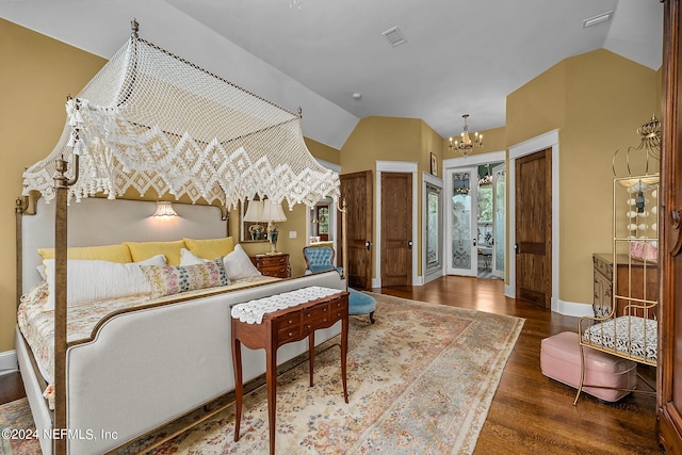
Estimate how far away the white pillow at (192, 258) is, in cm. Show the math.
Edges: (179, 260), (208, 260)
Physical size ~ 32.4 cm
Apparent size = 208 - 179 = 29 px
Focal length ~ 280 px
Distance from the camera = focal length * physical size / apparent size = 280 * 32.4 / 29 = 312.8 cm
